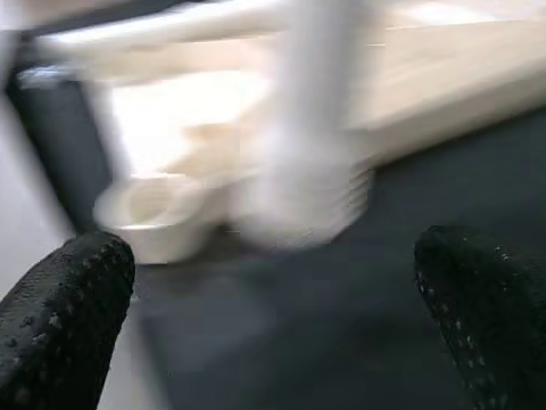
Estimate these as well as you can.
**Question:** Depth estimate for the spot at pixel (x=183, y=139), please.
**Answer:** 0.352m

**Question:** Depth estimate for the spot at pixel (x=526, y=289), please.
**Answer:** 0.072m

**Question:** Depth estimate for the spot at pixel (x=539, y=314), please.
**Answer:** 0.068m

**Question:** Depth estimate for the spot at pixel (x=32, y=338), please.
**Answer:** 0.059m

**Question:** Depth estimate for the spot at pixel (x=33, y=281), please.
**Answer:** 0.071m

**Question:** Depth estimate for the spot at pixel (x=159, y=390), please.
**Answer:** 0.248m

